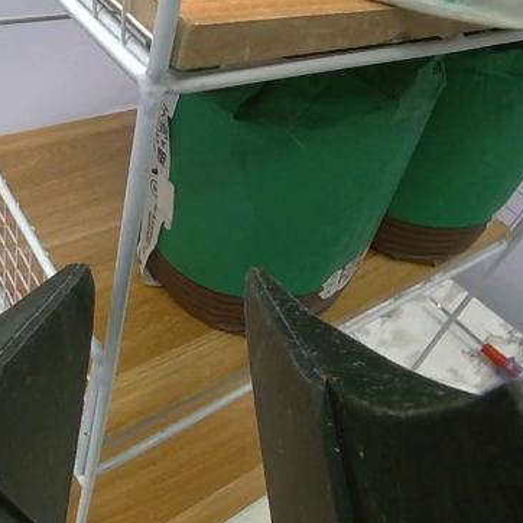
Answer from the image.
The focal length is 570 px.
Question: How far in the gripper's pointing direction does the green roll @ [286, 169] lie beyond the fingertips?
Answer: 2.1 in

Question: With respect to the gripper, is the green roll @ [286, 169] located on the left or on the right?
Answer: Right

